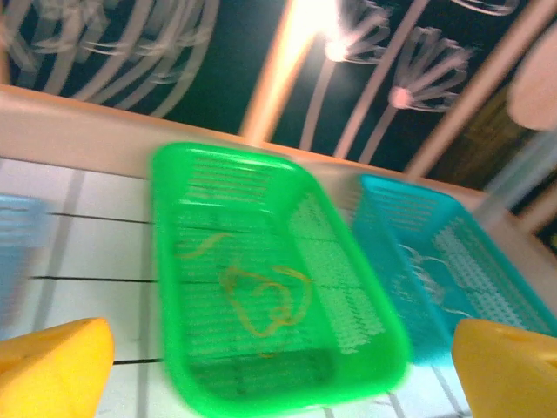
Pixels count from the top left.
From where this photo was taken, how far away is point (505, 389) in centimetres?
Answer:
7.5
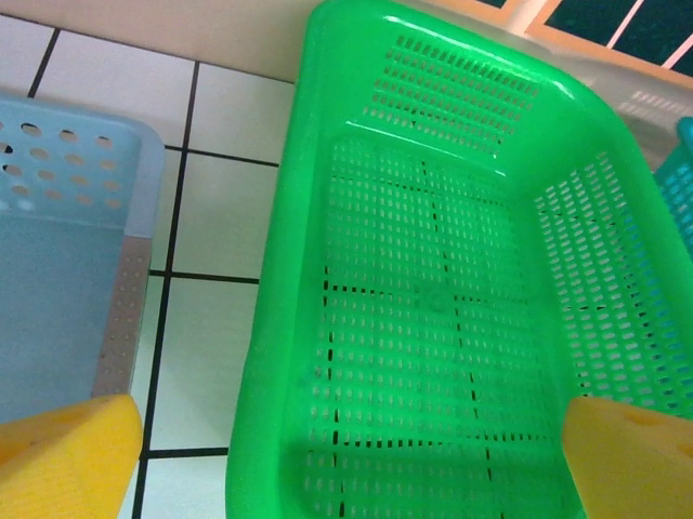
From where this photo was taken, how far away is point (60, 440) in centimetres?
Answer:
7.1
